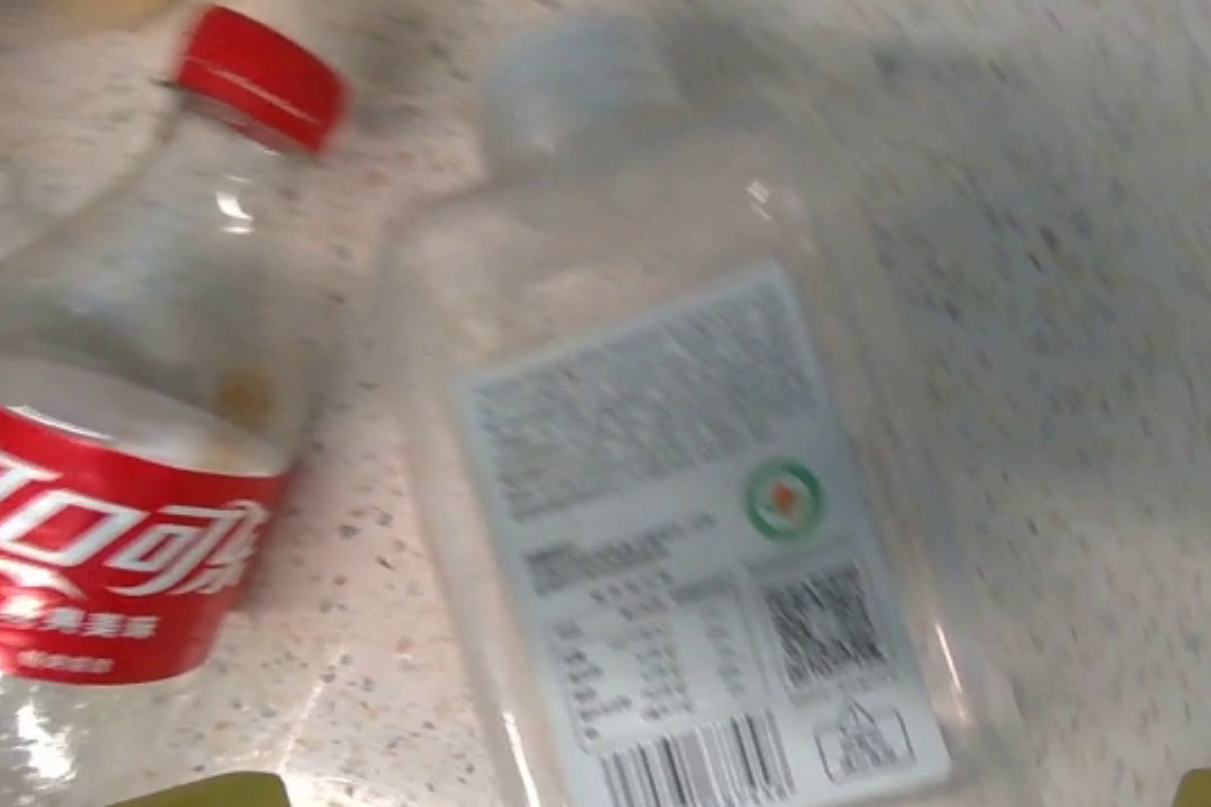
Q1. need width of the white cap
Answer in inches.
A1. 1.0

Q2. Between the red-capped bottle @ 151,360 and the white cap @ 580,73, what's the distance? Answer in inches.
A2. 4.2

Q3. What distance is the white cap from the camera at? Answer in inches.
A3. 7.7

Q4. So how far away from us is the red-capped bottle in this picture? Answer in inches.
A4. 6.5

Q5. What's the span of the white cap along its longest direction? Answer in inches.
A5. 1.7

